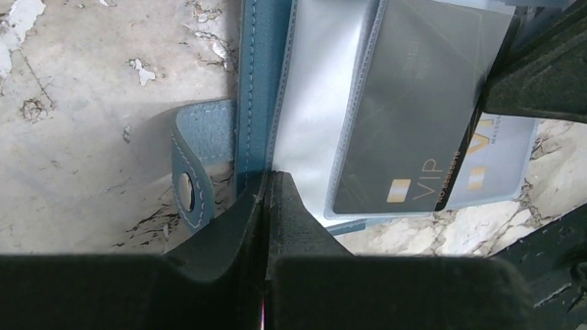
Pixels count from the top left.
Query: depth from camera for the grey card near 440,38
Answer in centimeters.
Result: 14.9 centimeters
